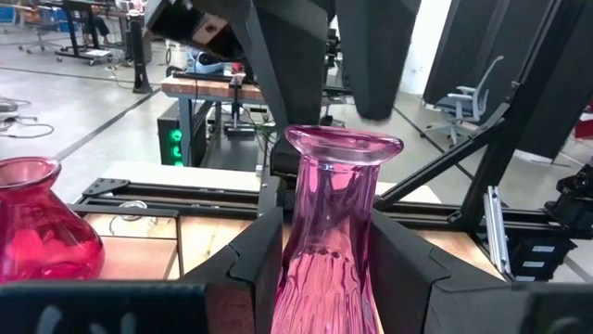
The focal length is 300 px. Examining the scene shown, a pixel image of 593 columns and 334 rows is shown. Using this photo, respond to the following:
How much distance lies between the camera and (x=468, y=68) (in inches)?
163.57

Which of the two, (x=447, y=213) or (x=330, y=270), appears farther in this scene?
(x=447, y=213)

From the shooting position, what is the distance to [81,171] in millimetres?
2103

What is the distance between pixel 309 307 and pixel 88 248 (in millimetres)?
212

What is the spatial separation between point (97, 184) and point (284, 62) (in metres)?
0.606

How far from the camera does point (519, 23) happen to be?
11.138 ft

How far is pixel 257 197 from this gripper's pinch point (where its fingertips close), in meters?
0.511

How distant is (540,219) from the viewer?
2.162 ft

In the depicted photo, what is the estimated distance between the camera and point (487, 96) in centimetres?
367.1

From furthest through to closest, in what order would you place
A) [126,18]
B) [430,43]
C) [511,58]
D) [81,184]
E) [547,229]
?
[430,43] > [126,18] > [511,58] > [81,184] > [547,229]

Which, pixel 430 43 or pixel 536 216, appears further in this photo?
pixel 430 43

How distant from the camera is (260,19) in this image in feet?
0.344

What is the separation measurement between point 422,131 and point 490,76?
40.21 inches

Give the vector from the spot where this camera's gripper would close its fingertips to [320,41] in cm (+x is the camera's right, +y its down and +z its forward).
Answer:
(-0.1, -7.3, 1.7)

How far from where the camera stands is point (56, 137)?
2476 millimetres

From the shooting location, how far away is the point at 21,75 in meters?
3.726

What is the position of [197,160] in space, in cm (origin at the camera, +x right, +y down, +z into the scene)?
(-64.4, -6.1, 192.2)

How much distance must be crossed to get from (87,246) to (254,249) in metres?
0.216

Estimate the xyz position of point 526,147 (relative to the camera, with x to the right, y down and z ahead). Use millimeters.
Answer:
(2736, -269, 3558)

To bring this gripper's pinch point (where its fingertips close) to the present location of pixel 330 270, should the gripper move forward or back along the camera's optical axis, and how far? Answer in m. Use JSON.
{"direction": "back", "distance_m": 0.019}

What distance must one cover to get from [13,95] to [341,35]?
4383 millimetres

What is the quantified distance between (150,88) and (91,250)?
13.717ft

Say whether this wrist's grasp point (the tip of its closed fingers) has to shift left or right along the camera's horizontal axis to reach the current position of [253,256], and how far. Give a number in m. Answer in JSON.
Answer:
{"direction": "left", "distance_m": 0.020}

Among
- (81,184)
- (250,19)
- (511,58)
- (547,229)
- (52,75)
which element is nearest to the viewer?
(250,19)

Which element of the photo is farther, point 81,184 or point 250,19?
point 81,184

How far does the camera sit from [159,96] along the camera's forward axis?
3.720m

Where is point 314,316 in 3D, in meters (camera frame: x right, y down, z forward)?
(0.005, 0.044, 0.089)
